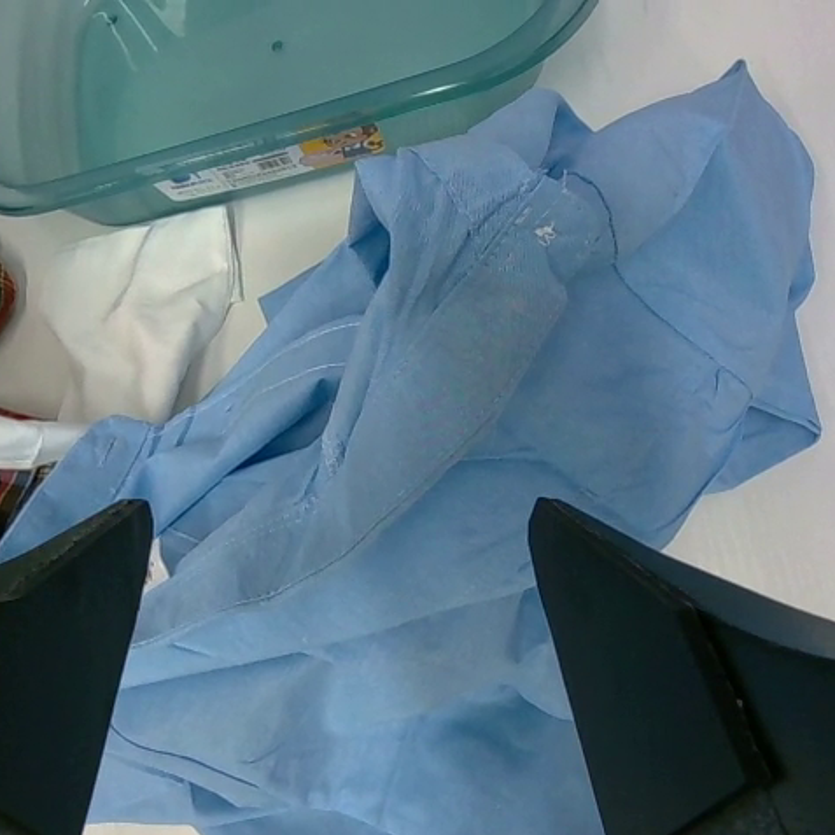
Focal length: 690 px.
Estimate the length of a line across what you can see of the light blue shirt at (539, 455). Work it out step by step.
Actual size ~ 33.2 cm
Edges: (56, 469), (801, 448)
Size in pixels = sqrt((801 - 56)**2 + (469 - 448)**2) = 745 px
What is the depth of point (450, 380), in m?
0.19
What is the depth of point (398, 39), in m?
0.40
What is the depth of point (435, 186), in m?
0.17
